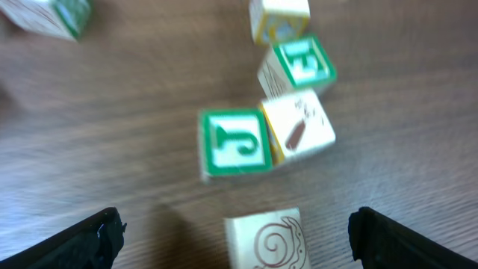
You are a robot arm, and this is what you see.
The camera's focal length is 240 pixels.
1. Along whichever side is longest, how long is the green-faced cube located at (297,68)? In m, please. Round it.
0.04 metres
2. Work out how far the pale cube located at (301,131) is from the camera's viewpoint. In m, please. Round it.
0.12 metres
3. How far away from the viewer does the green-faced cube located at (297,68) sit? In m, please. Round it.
0.13 metres
